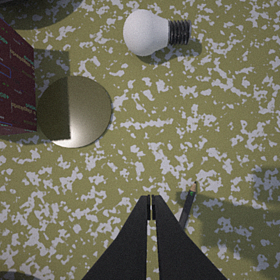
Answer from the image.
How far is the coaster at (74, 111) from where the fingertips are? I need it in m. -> 0.143 m
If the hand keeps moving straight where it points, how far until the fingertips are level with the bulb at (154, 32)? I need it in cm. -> 4.2 cm
